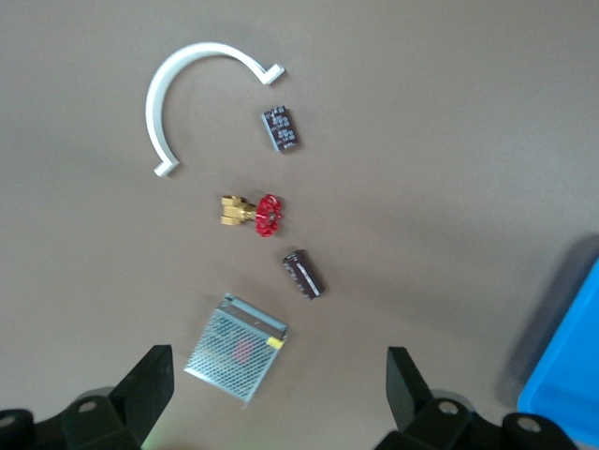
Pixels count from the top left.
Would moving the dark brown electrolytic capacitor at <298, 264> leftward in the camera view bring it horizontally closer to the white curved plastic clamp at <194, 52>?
yes
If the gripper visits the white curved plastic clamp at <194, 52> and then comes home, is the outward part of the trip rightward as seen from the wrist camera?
no
